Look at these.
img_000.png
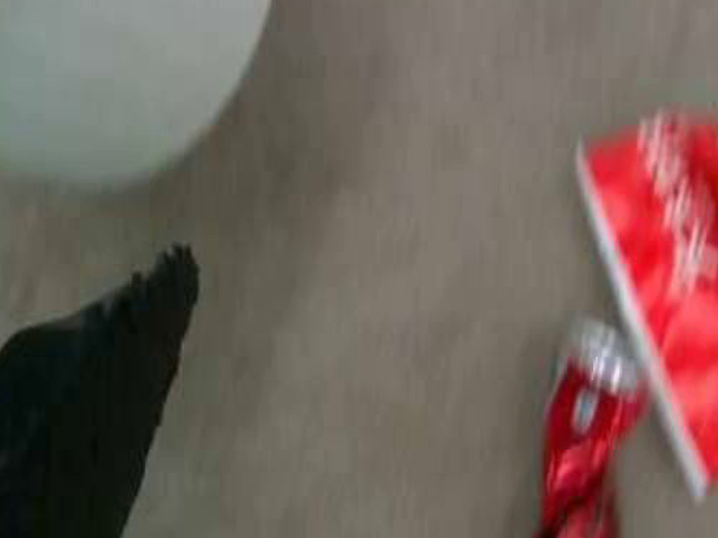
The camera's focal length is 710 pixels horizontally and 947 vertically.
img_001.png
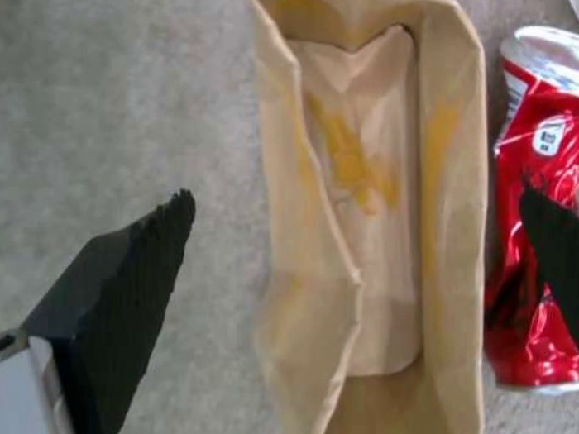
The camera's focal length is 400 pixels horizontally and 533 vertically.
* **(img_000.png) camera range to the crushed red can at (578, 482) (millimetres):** 372
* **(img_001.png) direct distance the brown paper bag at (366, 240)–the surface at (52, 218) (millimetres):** 185
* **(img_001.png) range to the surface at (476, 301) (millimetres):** 151
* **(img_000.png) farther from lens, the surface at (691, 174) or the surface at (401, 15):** surface at (401, 15)
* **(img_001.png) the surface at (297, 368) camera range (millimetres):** 193
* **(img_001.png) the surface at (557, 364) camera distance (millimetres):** 166
